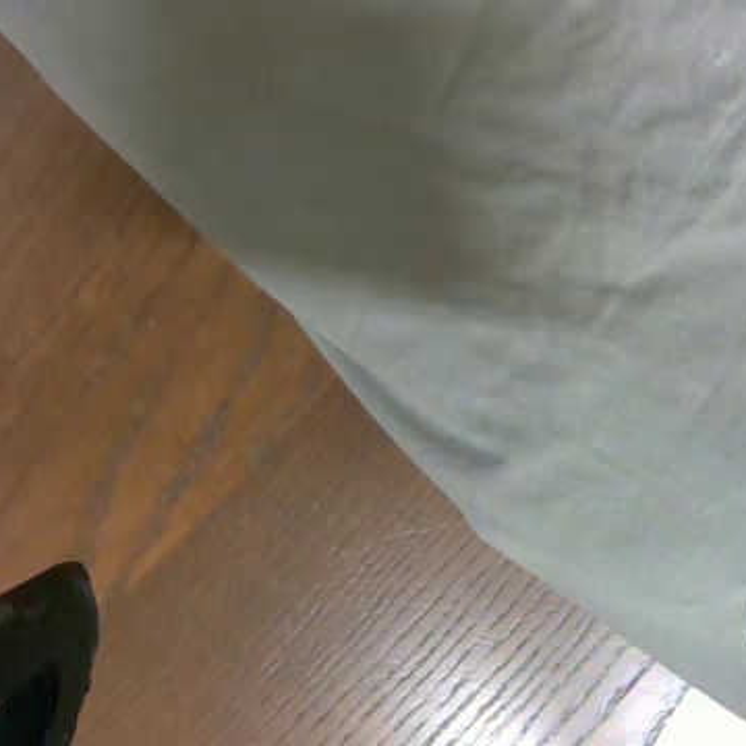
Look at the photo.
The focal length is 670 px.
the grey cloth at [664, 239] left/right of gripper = right
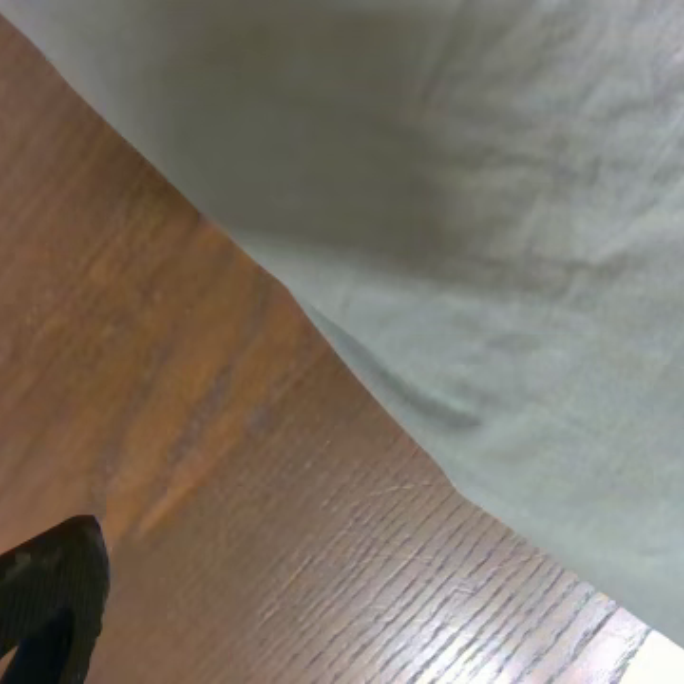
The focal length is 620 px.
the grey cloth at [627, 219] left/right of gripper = right
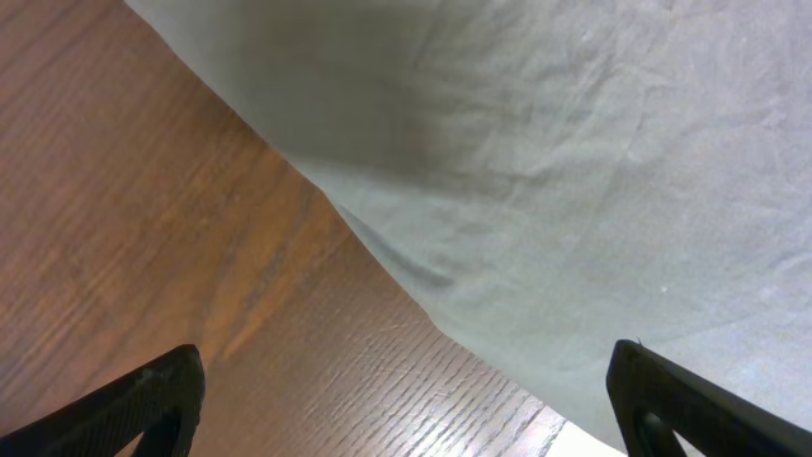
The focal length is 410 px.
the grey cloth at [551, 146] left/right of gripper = right
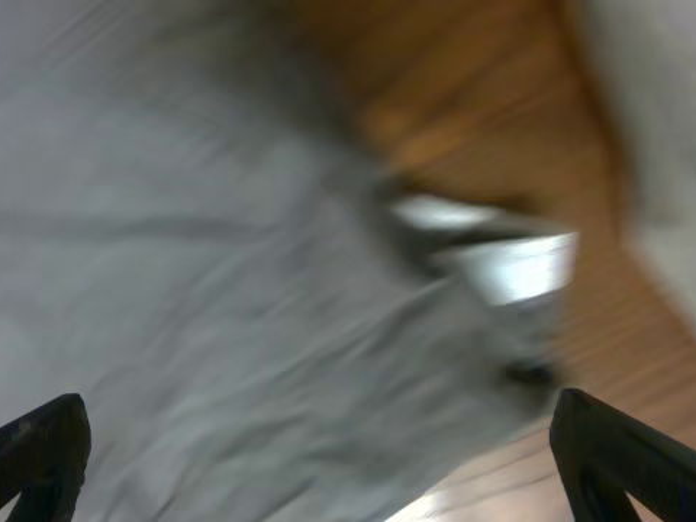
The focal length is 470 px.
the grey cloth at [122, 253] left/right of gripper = left
